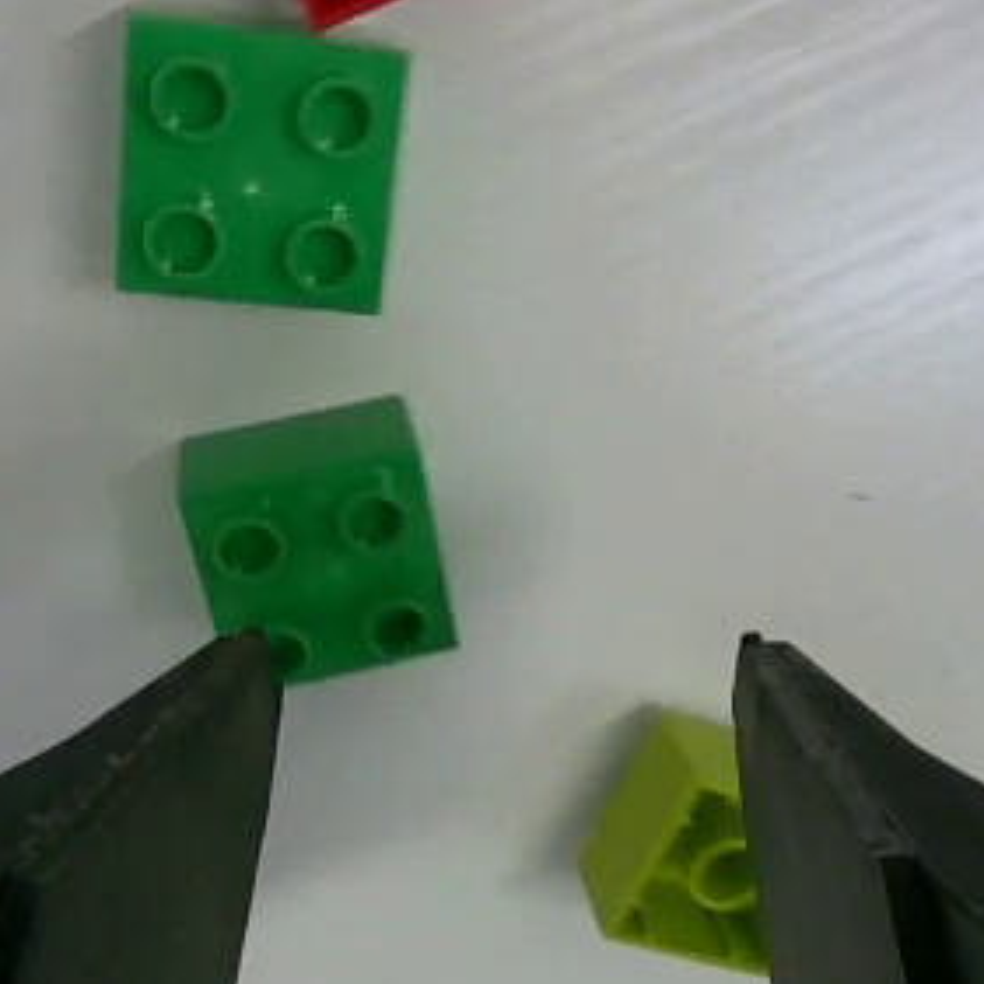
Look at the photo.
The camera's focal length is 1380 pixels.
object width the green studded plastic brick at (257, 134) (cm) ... 3.1
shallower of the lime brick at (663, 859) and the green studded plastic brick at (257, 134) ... green studded plastic brick
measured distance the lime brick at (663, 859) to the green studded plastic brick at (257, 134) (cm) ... 12.2
